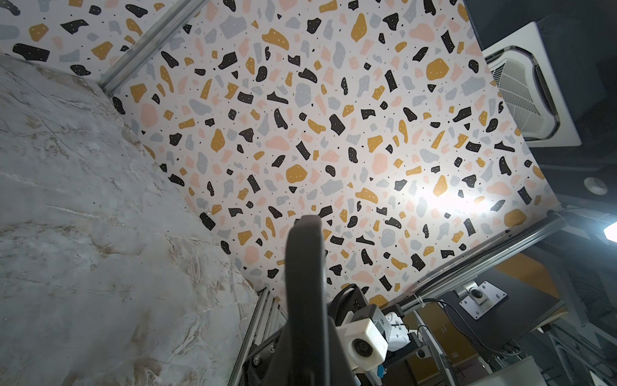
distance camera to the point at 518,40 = 177.6 cm
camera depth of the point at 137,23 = 56.7 cm
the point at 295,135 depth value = 68.8 cm
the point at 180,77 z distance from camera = 64.9 cm
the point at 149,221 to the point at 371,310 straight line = 49.3 cm
